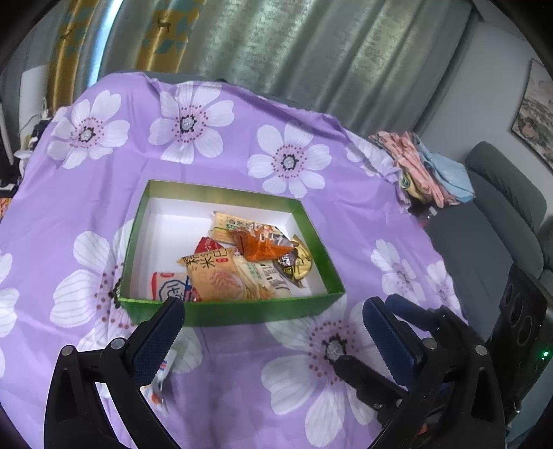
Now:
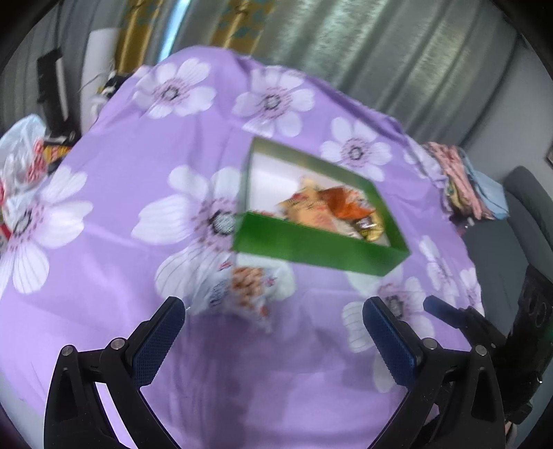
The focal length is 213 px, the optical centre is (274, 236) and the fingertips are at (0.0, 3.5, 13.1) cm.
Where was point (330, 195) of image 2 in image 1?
[238, 238]
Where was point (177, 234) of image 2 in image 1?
[84, 315]
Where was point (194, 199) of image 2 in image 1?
[96, 270]
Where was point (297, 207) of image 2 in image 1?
[192, 266]
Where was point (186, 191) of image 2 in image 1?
[88, 263]
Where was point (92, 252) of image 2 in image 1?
[27, 341]
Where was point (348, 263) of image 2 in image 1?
[269, 313]
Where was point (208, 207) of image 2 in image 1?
[109, 278]
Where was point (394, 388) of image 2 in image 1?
[337, 438]
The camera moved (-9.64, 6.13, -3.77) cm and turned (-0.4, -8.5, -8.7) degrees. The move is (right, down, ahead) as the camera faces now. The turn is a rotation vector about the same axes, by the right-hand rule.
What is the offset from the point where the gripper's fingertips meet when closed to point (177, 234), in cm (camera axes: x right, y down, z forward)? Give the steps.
Match in image 1: (84, 315)
Lens distortion: too large to triangulate
Depth by eye ≈ 23.7 cm
Right of the camera ≈ -11.7 cm
Down from the camera ≈ -0.2 cm
Offset = (right, down, depth) - fingertips = (-11.7, -0.2, 23.7) - (0.0, 3.5, 13.1) = (-11.7, -3.7, 10.6) cm
If I closed now, would that point be between the fingertips? no
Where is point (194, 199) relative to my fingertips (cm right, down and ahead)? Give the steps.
Match in image 1: (96, 270)
Lens distortion: too large to triangulate
Depth by eye ≈ 27.5 cm
Right of the camera ≈ -11.0 cm
Down from the camera ≈ -5.1 cm
Offset = (right, down, depth) - fingertips = (-11.0, -5.1, 27.5) - (0.0, 3.5, 13.1) = (-11.0, -8.6, 14.4) cm
If I closed now, would that point be between the fingertips? no
